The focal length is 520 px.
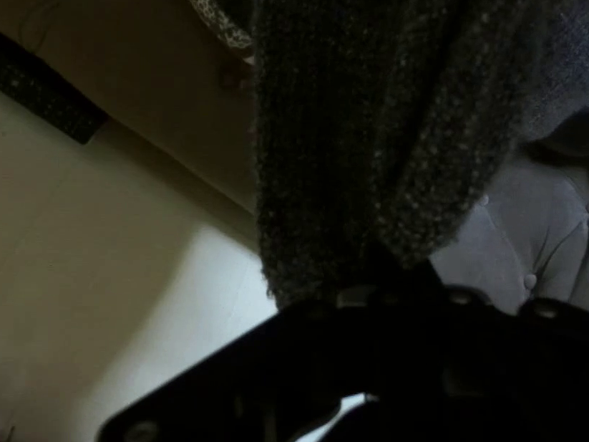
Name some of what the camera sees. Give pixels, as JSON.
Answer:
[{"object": "blanket", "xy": [336, 107]}]

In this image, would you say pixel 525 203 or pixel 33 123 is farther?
pixel 525 203

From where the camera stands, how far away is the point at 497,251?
0.72 m

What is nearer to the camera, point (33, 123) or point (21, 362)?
point (21, 362)

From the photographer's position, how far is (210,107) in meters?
0.56

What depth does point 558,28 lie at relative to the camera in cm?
41.7

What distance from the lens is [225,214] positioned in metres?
0.70

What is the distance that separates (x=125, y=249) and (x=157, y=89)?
0.610 ft

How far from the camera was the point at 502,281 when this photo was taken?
0.72 meters

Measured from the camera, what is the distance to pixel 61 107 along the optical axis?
54.9cm

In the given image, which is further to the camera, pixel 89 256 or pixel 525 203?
pixel 525 203

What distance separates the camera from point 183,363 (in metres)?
0.60

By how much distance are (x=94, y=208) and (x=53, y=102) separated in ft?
0.40

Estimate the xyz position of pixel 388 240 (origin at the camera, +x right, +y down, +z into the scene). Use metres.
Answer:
(0.026, 0.005, 0.143)

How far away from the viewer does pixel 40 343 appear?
513 mm

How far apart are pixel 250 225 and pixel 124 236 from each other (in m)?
0.17

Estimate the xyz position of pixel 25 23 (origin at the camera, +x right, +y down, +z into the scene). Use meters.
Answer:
(-0.249, -0.183, 0.488)

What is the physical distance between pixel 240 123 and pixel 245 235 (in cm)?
18.8
